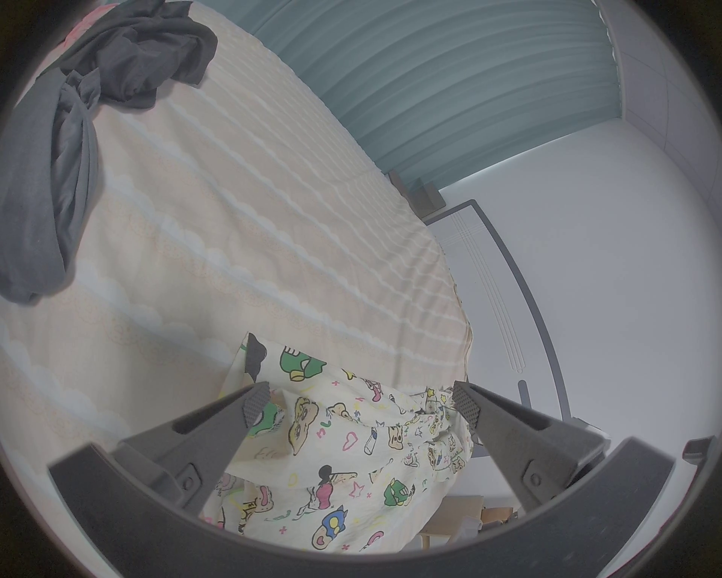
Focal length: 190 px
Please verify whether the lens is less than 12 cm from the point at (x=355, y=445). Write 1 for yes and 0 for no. 0
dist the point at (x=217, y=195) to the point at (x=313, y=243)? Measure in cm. 14.5 cm
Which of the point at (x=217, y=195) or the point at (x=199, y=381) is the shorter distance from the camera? The point at (x=199, y=381)
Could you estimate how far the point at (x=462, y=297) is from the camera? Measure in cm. 100.3 cm
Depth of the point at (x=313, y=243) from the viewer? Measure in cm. 28.2 cm
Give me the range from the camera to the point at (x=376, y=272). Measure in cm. 42.4 cm
